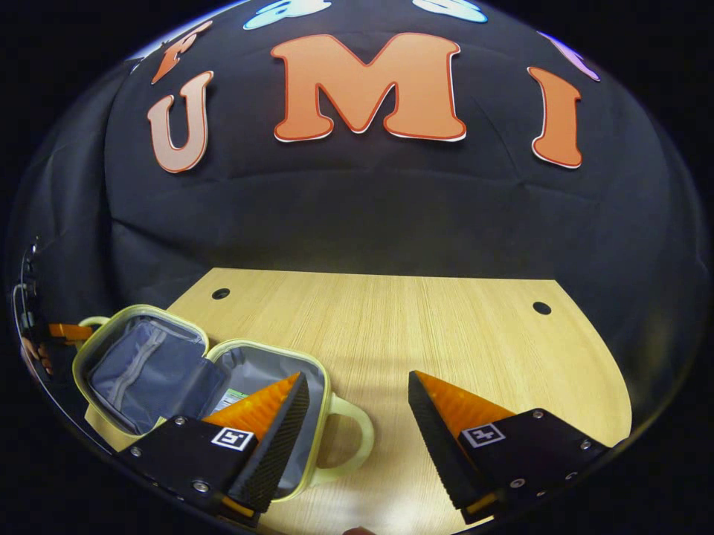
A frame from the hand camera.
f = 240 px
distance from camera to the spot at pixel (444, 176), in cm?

Estimated at 40.8 centimetres.

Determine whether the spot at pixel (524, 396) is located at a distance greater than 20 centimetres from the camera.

yes

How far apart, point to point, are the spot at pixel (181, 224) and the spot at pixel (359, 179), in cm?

Just about 52.8 centimetres.

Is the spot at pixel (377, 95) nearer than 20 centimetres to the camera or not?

no

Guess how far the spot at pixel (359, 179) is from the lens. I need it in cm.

43.8 centimetres or so.

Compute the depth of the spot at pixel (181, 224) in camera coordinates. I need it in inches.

Somewhere near 21.7 inches.

